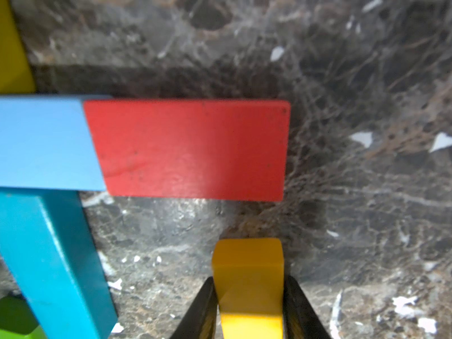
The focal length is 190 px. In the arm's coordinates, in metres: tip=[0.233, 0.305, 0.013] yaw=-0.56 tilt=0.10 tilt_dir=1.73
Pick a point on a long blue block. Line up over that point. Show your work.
Long blue block: pixel (34, 221)
Going straight down, the gripper lands at: (250, 281)
Error right in the image ≈ -0.081 m
Error up in the image ≈ 0.039 m
Image right, in the arm's axes = (cos(yaw), sin(yaw)) = (cos(-0.56), sin(-0.56)) = (0.847, -0.531)
Image up, in the arm's axes = (-sin(yaw), cos(yaw)) = (0.531, 0.847)
Move = error right · image right + error up · image up = -0.081 · (0.847, -0.531) + 0.039 · (0.531, 0.847) = (-0.048, 0.076) m
New position = tip + move = (0.233, 0.305) + (-0.048, 0.076) = (0.185, 0.381) m
Distance to move = √((-0.048)² + 0.076²) = 0.090 m
Lined up to begin with (within 0.02 m)? 0.090 ≥ 0.02, so no
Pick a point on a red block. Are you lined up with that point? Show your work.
Red block: pixel (175, 149)
Going straight down, the gripper lands at: (250, 281)
Error right in the image ≈ -0.023 m
Error up in the image ≈ 0.066 m
Image right, in the arm's axes = (cos(yaw), sin(yaw)) = (cos(-0.56), sin(-0.56)) = (0.847, -0.531)
Image up, in the arm's axes = (-sin(yaw), cos(yaw)) = (0.531, 0.847)
Move = error right · image right + error up · image up = -0.023 · (0.847, -0.531) + 0.066 · (0.531, 0.847) = (0.016, 0.068) m
New position = tip + move = (0.233, 0.305) + (0.016, 0.068) = (0.249, 0.373) m
Distance to move = √(0.016² + 0.068²) = 0.070 m
Lined up (within 0.02 m)? 0.070 ≥ 0.02, so no
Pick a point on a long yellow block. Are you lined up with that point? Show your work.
Long yellow block: pixel (247, 260)
Going straight down, the gripper lands at: (250, 281)
Error right in the image ≈ 0.000 m
Error up in the image ≈ 0.023 m
Image right, in the arm's axes = (cos(yaw), sin(yaw)) = (cos(-0.56), sin(-0.56)) = (0.847, -0.531)
Image up, in the arm's axes = (-sin(yaw), cos(yaw)) = (0.531, 0.847)
Move = error right · image right + error up · image up = 0.000 · (0.847, -0.531) + 0.023 · (0.531, 0.847) = (0.012, 0.019) m
New position = tip + move = (0.233, 0.305) + (0.012, 0.019) = (0.245, 0.324) m
Distance to move = √(0.012² + 0.019²) = 0.022 m
Lined up (within 0.02 m)? 0.022 ≥ 0.02, so no
